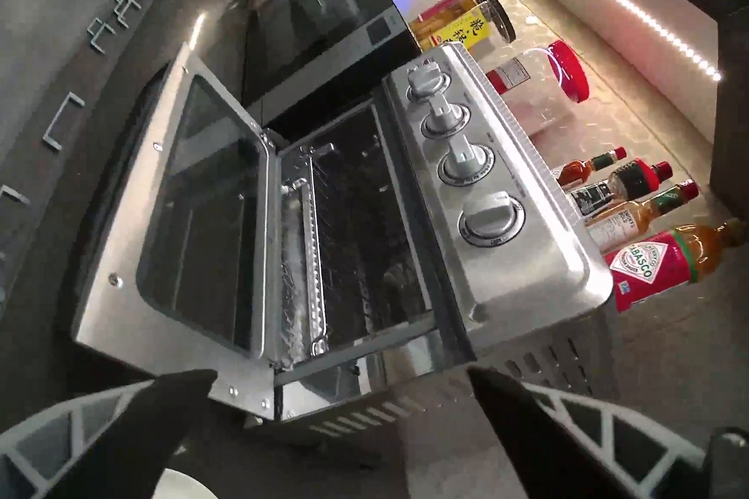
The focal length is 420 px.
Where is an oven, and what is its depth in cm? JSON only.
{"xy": [337, 268], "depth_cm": 44.0}
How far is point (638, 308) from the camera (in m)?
0.57
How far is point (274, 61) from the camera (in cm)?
70.0
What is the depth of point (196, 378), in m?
0.11
